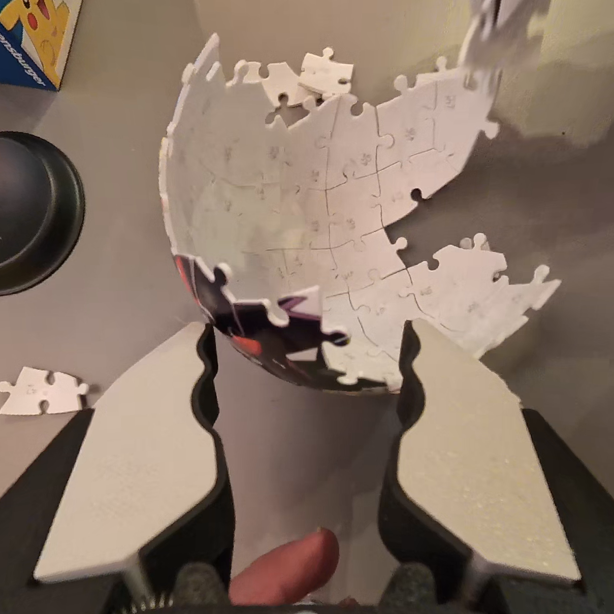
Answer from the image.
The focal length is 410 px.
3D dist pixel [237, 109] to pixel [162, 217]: 8.7 centimeters.
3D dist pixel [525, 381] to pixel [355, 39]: 20.3 centimeters.
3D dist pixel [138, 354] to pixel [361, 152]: 14.4 centimeters.
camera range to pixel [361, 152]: 19.4 centimeters.
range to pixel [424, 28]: 24.2 centimeters.
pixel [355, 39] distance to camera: 24.3 centimeters.
